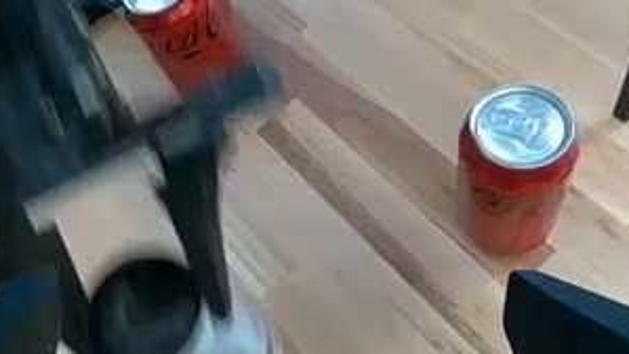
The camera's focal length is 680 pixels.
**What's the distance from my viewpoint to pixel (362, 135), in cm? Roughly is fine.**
Close to 55 cm.

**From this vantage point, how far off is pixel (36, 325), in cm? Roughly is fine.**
About 9 cm.

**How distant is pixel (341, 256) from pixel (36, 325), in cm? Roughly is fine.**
About 42 cm apart.

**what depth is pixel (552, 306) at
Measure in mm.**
About 98 mm.

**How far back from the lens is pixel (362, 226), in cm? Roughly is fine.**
The depth is 51 cm.

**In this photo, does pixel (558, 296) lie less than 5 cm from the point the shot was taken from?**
No.

